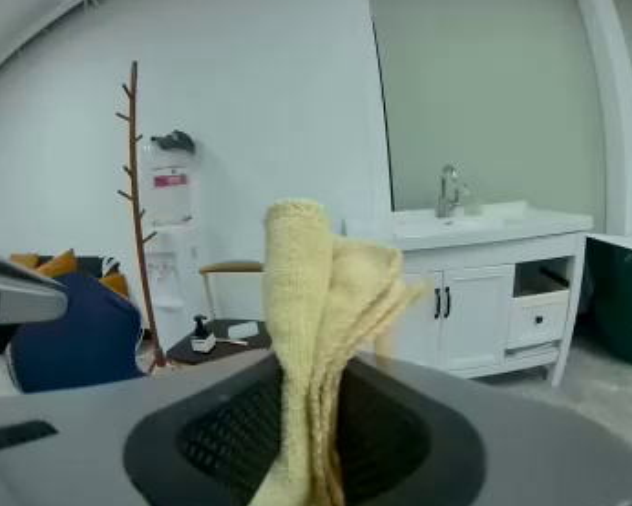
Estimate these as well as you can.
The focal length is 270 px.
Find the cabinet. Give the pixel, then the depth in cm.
<474, 298>, 99 centimetres
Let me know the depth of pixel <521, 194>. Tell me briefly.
Around 141 centimetres.
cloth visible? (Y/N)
Y
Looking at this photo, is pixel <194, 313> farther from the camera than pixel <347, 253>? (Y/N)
Y
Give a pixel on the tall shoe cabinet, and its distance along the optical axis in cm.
I can't find the tall shoe cabinet in this picture.
